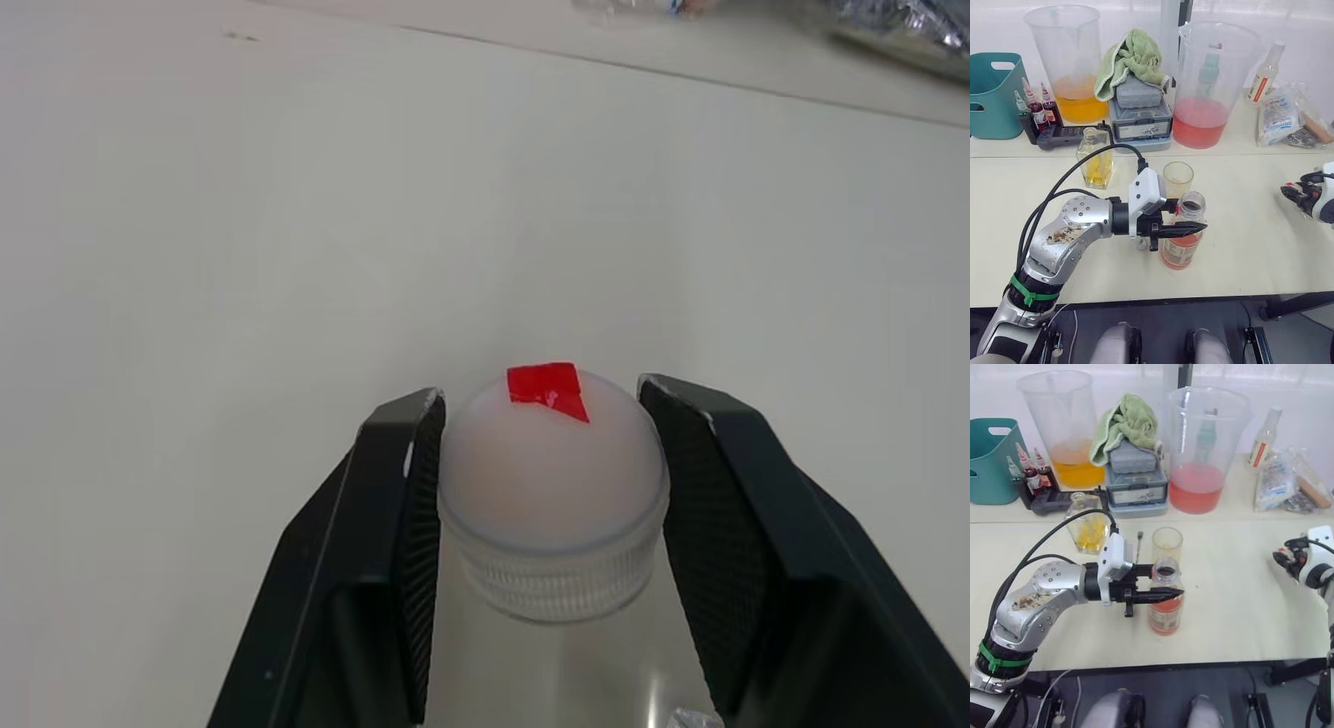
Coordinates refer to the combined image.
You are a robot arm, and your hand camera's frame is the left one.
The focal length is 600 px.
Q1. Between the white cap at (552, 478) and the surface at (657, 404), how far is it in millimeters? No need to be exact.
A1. 22mm

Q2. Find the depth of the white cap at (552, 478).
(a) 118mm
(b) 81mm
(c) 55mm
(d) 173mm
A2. b

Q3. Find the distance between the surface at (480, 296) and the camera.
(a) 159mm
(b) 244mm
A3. a

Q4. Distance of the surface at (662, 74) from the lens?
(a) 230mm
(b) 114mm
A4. a

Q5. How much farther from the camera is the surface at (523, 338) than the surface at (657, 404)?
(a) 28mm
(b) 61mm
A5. b

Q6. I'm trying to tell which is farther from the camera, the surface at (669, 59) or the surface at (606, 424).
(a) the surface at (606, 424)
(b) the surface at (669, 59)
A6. b

